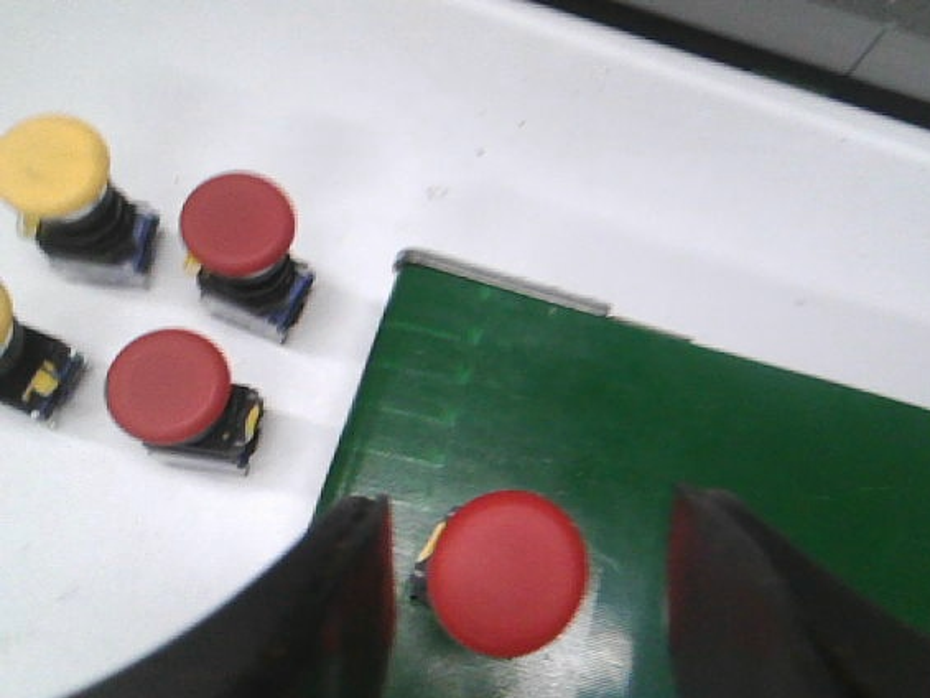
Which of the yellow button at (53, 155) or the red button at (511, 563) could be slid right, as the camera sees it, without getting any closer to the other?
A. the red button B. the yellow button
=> A
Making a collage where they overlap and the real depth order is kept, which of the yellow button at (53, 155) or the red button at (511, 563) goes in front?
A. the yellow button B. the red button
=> B
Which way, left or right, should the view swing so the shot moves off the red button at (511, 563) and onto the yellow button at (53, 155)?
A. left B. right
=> A
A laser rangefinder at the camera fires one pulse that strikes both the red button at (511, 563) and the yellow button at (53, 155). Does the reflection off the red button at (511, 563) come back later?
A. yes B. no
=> B
